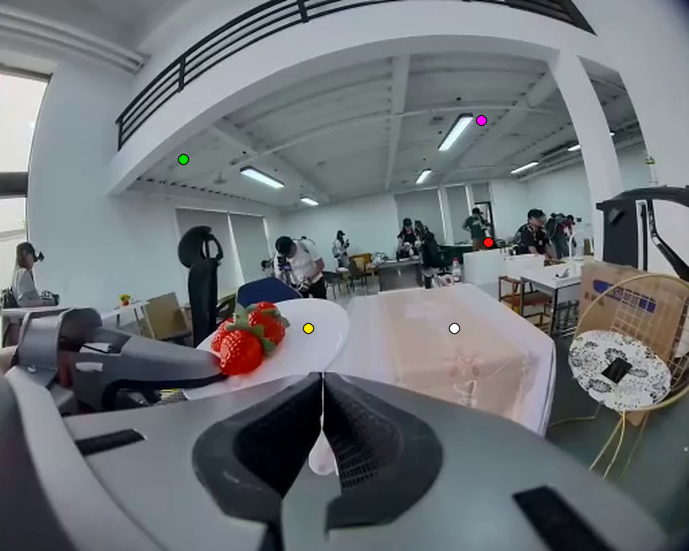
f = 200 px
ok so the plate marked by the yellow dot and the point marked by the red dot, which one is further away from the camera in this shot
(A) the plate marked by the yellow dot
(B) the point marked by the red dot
B
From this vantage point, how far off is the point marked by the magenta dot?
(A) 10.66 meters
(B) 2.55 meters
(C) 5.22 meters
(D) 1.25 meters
B
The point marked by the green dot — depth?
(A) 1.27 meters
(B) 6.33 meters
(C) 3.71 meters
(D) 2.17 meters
D
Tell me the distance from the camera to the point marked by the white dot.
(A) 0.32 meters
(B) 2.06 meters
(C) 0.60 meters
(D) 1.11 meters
C
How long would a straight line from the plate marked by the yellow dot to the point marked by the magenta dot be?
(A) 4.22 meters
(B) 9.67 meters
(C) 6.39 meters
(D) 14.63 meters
A
